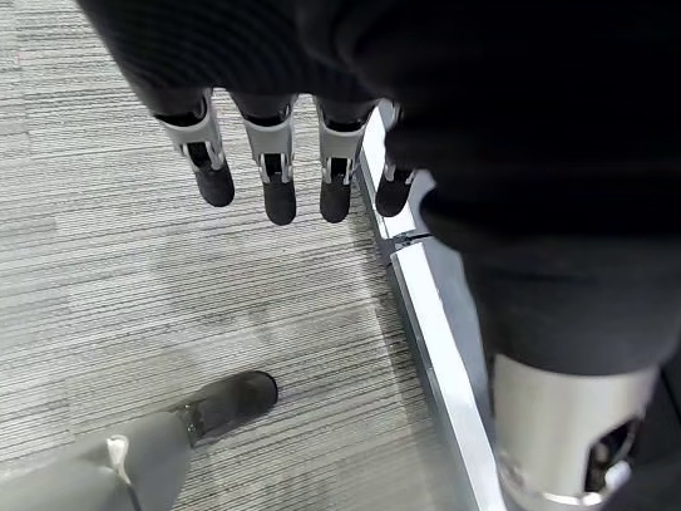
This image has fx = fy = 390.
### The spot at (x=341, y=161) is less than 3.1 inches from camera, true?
nope

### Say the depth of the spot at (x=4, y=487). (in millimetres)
171 millimetres

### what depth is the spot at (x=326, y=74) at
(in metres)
0.077 metres

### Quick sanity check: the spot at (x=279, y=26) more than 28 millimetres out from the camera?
yep

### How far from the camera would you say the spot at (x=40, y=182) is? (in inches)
20.1 inches

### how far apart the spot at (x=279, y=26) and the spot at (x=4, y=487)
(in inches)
9.0 inches

